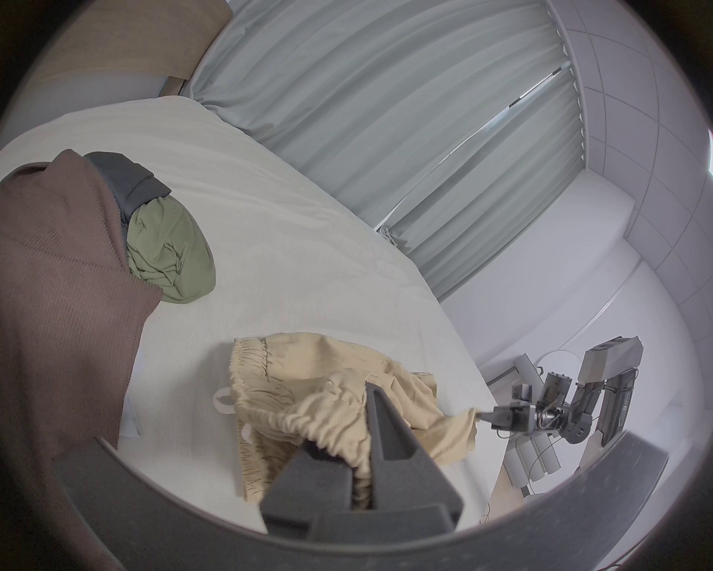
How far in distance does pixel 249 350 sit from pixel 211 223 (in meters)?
0.243

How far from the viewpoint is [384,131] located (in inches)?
35.01

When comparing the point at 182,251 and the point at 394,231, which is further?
the point at 394,231

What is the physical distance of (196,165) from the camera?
0.298m

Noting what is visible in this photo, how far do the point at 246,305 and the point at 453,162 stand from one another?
4.761 ft

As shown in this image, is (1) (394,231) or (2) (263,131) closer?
(2) (263,131)

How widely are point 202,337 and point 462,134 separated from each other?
5.084 ft

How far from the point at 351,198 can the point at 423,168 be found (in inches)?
20.27

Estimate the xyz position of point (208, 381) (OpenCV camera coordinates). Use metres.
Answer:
(-0.135, 0.087, 0.138)

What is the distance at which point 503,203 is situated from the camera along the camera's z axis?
4.549 feet

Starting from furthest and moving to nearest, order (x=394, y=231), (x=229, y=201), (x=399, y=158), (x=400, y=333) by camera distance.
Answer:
(x=394, y=231), (x=399, y=158), (x=400, y=333), (x=229, y=201)

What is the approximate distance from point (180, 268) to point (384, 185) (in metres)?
1.228

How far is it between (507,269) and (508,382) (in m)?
1.367

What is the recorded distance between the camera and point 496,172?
1.142m

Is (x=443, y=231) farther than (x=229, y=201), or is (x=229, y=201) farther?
(x=443, y=231)

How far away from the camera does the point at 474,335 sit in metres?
1.926

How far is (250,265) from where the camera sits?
0.274 meters

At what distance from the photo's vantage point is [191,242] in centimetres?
17.5

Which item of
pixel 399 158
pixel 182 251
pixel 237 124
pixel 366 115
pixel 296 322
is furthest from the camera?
pixel 399 158

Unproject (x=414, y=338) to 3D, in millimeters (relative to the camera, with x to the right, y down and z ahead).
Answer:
(171, 154, 548)

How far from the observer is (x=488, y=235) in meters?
1.615

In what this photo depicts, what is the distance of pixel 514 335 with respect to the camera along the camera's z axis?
171.2cm

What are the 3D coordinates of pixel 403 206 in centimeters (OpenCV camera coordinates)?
(33.8, -56.7, 129.7)
